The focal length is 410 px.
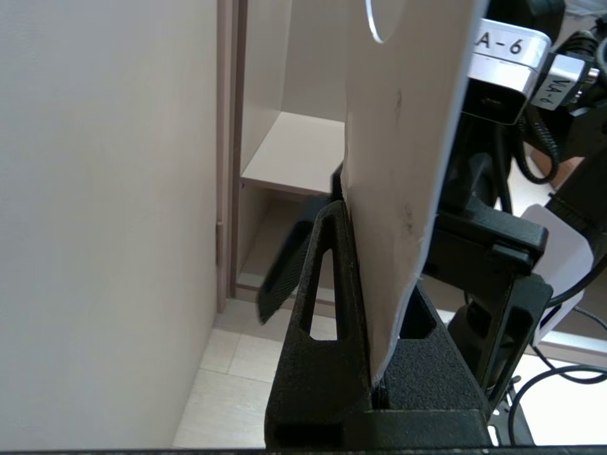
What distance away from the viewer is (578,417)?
3.306 feet

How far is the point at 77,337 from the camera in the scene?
419mm

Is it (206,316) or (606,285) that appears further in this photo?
(606,285)

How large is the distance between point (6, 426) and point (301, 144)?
40.17 inches

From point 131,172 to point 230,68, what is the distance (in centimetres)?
43.0

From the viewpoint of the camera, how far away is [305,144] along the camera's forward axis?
1240 millimetres

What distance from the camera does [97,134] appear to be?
0.404 metres

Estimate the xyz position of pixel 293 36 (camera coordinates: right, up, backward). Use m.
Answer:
(-0.031, 0.599, -1.291)

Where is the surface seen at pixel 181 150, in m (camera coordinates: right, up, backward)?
(-0.193, 0.123, -0.658)

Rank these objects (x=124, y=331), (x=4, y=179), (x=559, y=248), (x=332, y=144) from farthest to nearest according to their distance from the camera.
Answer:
(x=332, y=144), (x=124, y=331), (x=559, y=248), (x=4, y=179)

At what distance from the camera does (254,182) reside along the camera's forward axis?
3.402 ft

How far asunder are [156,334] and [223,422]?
367 millimetres

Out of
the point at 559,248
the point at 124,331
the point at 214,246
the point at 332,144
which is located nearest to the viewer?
the point at 559,248

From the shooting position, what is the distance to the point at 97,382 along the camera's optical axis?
478 mm

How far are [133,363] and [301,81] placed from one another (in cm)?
106.1

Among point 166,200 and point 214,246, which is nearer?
point 166,200

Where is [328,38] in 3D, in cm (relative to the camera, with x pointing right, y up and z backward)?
(7.9, 58.8, -127.2)

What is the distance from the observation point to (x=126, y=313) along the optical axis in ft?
1.742

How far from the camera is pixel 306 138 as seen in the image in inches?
50.18

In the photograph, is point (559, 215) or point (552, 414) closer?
point (559, 215)

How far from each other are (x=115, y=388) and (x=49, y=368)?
17.0 cm

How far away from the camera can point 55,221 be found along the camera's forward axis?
357mm

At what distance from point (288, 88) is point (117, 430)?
1130 mm
